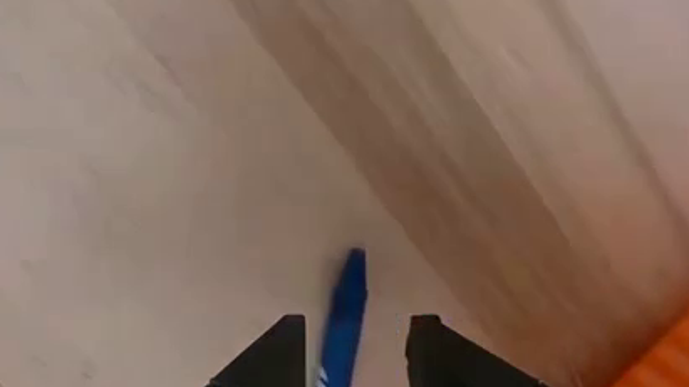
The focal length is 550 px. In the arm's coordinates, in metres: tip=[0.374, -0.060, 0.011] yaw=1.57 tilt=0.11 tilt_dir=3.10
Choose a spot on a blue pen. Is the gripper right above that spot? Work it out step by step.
Blue pen: at (332, 359)
Spot straight below the gripper: (358, 312)
Error right in the image ~ -0.006 m
Error up in the image ~ -0.012 m
Image right, in the arm's axes = (cos(yaw), sin(yaw)) = (cos(1.57), sin(1.57)) = (0.001, 1.000)
Image up, in the arm's axes = (-sin(yaw), cos(yaw)) = (-1.000, 0.001)
Move = error right * image right + error up * image up = -0.006 * (0.001, 1.000) + (-0.012) * (-1.000, 0.001) = (0.012, -0.006) m
New position = tip + move = (0.374, -0.060) + (0.012, -0.006) = (0.386, -0.066) m
Length of the move = sqrt(0.012**2 + (-0.006)**2) = 0.013 m
Lined up (within 0.02 m)? 0.013 < 0.02, so yes
